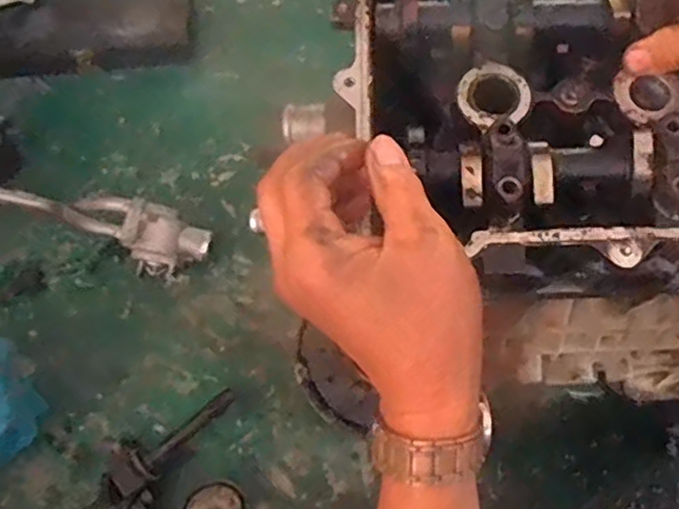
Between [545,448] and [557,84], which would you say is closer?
[557,84]

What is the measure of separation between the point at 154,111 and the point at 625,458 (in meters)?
0.83

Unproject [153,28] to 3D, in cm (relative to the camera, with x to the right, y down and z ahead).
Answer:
(-30.0, -37.5, 112.7)

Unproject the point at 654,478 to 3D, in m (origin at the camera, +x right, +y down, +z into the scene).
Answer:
(0.369, 0.261, 0.743)

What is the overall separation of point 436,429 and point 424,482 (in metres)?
0.02

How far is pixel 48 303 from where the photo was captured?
905 mm

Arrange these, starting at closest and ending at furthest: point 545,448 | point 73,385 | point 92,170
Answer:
point 545,448, point 73,385, point 92,170

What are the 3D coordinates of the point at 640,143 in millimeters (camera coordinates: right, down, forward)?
(153, -56, 315)

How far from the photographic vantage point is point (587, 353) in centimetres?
59.2

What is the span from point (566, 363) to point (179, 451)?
44.9cm

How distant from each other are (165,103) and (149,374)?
44.3cm

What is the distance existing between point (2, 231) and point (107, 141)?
19.0cm

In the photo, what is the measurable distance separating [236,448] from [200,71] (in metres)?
0.61

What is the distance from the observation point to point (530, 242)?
0.33 meters

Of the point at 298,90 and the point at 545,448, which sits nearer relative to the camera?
the point at 545,448

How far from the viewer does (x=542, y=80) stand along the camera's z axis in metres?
0.35

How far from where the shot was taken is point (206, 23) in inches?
44.69

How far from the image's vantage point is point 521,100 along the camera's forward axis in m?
0.36

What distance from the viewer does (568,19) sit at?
356 mm

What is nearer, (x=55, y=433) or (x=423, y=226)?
(x=423, y=226)

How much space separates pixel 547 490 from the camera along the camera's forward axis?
0.75 metres

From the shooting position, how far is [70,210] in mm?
903

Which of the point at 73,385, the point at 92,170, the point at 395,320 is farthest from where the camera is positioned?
the point at 92,170
